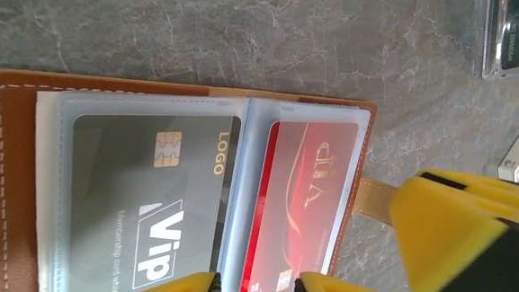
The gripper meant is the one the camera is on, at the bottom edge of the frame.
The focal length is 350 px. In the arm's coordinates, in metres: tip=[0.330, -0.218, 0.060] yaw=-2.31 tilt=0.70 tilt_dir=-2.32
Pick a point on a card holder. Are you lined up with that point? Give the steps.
Card holder: pixel (10, 210)
Spot straight below the gripper: (186, 223)
Gap right in the image ~ -0.045 m
Gap up in the image ~ 0.021 m
Image right, in the arm's axes = (cos(yaw), sin(yaw)) = (cos(-2.31), sin(-2.31)) = (-0.674, -0.739)
Image up, in the arm's axes = (-sin(yaw), cos(yaw)) = (0.739, -0.674)
Move = gap right * image right + gap up * image up = -0.045 * (-0.674, -0.739) + 0.021 * (0.739, -0.674) = (0.046, 0.019) m
Goal = tip + move = (0.330, -0.218) + (0.046, 0.019) = (0.376, -0.199) m
Length of the move = sqrt(0.046**2 + 0.019**2) = 0.050 m
Lined up (within 0.02 m)? 0.050 >= 0.02, so no
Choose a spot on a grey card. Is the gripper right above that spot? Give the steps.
Grey card: pixel (149, 201)
Spot straight below the gripper: (186, 223)
Gap right in the image ~ -0.011 m
Gap up in the image ~ 0.013 m
Image right, in the arm's axes = (cos(yaw), sin(yaw)) = (cos(-2.31), sin(-2.31)) = (-0.674, -0.739)
Image up, in the arm's axes = (-sin(yaw), cos(yaw)) = (0.739, -0.674)
Move = gap right * image right + gap up * image up = -0.011 * (-0.674, -0.739) + 0.013 * (0.739, -0.674) = (0.017, -0.001) m
Goal = tip + move = (0.330, -0.218) + (0.017, -0.001) = (0.347, -0.219) m
Length of the move = sqrt(0.017**2 + (-0.001)**2) = 0.017 m
Lined up (within 0.02 m)? 0.017 < 0.02, so yes
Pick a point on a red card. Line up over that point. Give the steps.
Red card: pixel (298, 210)
Spot straight below the gripper: (186, 223)
Gap right in the image ~ 0.050 m
Gap up in the image ~ -0.016 m (measured in the arm's xy plane; from this camera angle, the point appears above the landing spot)
Image right, in the arm's axes = (cos(yaw), sin(yaw)) = (cos(-2.31), sin(-2.31)) = (-0.674, -0.739)
Image up, in the arm's axes = (-sin(yaw), cos(yaw)) = (0.739, -0.674)
Move = gap right * image right + gap up * image up = 0.050 * (-0.674, -0.739) + (-0.016) * (0.739, -0.674) = (-0.046, -0.026) m
Goal = tip + move = (0.330, -0.218) + (-0.046, -0.026) = (0.284, -0.244) m
Length of the move = sqrt((-0.046)**2 + (-0.026)**2) = 0.053 m
Already lined up (within 0.02 m)? 0.053 >= 0.02, so no
